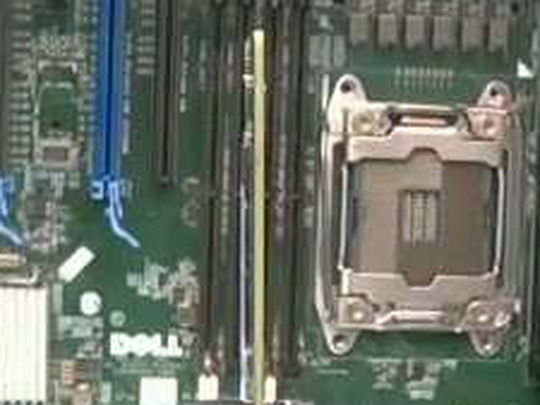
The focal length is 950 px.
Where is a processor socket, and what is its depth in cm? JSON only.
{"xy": [418, 178], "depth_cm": 35.0}
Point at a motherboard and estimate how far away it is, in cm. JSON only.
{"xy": [248, 156], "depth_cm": 34.7}
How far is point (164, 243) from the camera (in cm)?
34.9
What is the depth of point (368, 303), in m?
0.348
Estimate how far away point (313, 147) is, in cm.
35.1
